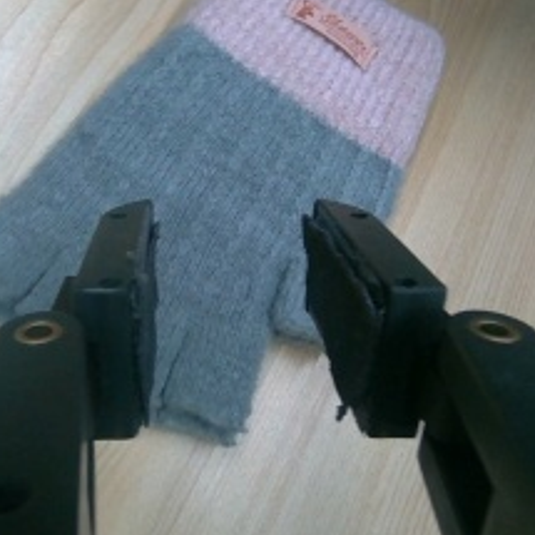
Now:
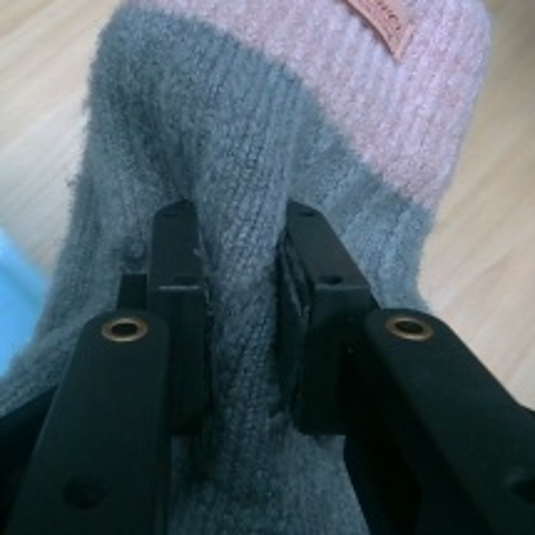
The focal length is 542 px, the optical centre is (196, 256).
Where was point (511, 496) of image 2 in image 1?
on the gripper
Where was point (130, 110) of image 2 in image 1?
moved
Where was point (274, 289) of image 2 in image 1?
moved
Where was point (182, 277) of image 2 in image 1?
on the gripper
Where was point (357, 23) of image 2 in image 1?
moved
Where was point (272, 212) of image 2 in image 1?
moved
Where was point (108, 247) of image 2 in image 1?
moved
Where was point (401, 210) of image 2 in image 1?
moved
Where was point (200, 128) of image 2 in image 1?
moved
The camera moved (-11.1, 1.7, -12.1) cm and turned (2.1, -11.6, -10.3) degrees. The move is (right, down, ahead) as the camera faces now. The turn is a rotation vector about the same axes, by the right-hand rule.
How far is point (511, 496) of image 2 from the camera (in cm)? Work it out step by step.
Same point in image 1: it moves with the camera, so can't triangulate
Depth ≈ 4.8 cm
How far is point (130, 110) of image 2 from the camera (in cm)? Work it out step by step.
Same point in image 1: it moved, so can't triangulate
Depth ≈ 12.0 cm
